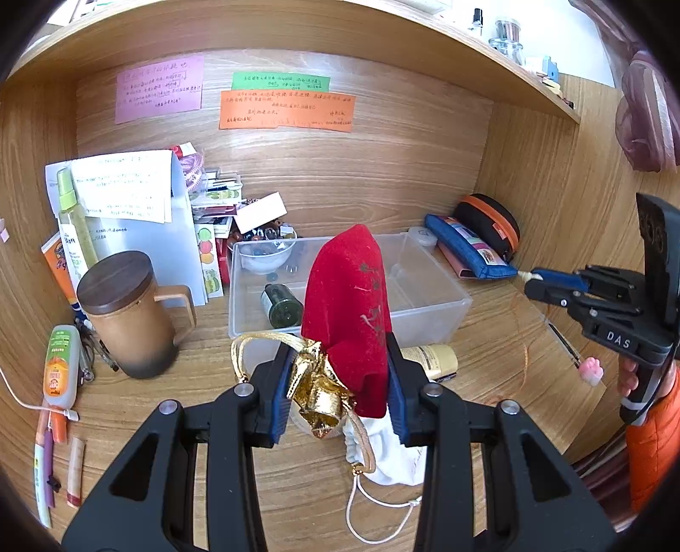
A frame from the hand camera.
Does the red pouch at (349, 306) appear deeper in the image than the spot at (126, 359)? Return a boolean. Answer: false
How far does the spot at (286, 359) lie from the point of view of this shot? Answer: 0.094 meters
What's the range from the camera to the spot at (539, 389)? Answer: 0.251 meters
